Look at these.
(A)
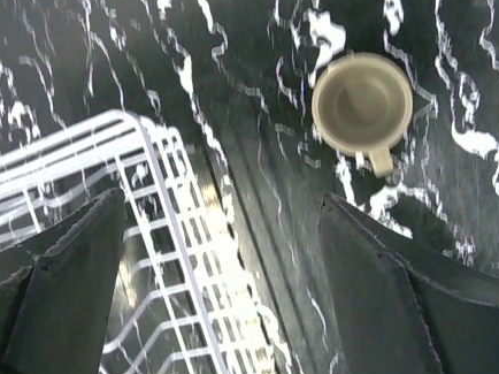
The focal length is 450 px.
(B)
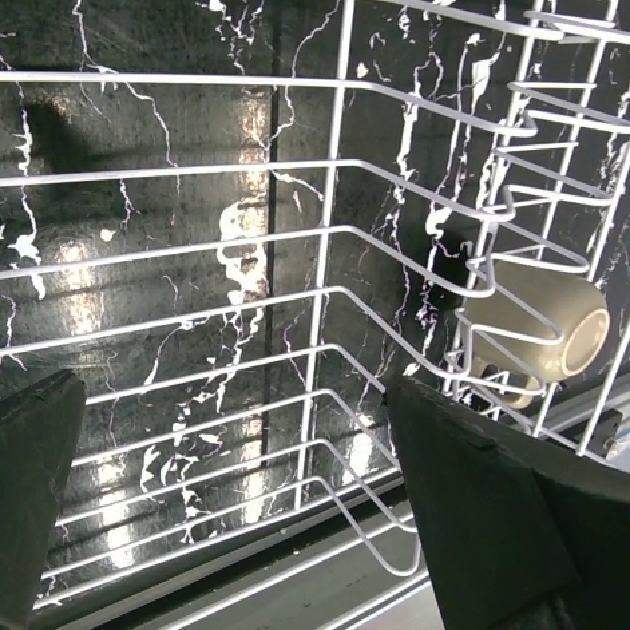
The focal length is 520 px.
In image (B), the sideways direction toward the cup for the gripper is right.
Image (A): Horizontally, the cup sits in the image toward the right.
